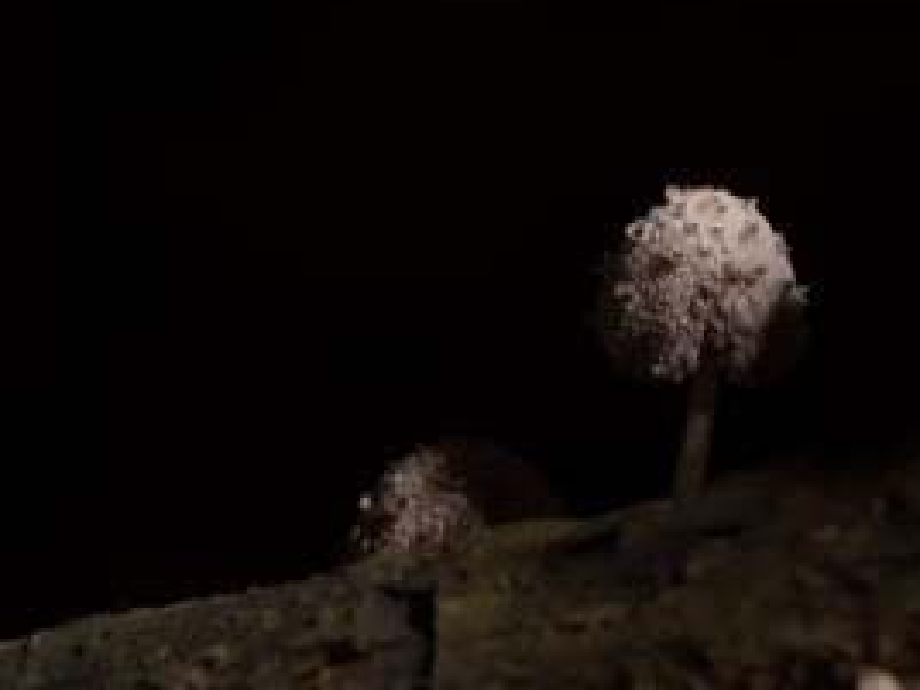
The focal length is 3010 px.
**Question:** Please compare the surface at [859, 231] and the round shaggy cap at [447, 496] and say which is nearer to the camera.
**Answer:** the round shaggy cap at [447, 496]

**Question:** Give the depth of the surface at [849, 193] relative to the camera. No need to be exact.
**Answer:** roughly 23 cm

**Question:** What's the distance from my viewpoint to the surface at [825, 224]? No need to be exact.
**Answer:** roughly 23 cm

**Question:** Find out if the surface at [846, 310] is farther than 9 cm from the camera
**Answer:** yep

